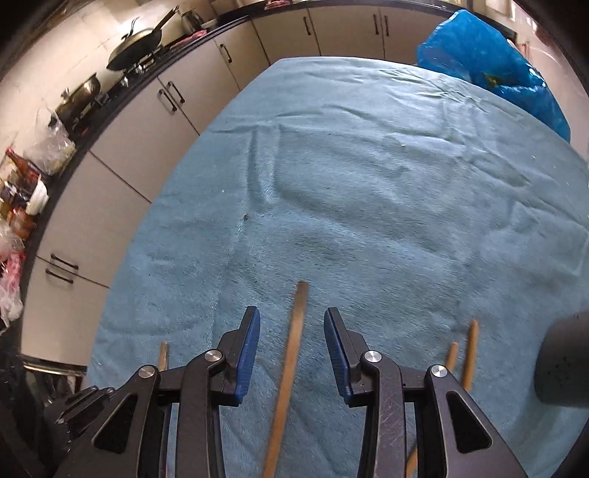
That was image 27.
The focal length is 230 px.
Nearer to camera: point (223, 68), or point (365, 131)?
Point (365, 131)
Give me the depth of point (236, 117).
24.2 centimeters
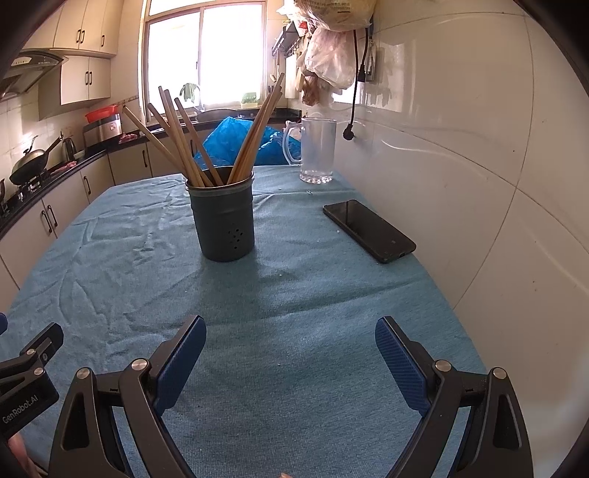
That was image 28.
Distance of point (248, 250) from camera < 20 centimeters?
Nope
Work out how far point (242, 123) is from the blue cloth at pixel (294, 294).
76.1 centimeters
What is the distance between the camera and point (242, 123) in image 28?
74.2 centimeters
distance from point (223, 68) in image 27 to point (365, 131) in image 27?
110.7 centimeters
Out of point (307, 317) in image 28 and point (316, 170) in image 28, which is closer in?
Point (307, 317) in image 28
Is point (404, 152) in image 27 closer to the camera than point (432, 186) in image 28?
Yep
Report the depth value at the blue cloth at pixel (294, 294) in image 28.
23.9 centimeters
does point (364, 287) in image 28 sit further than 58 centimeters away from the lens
Nope
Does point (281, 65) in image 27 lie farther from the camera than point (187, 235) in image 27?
Yep
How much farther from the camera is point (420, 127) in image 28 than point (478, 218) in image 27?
23.2 centimeters
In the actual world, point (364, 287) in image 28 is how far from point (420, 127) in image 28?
37.6 centimeters
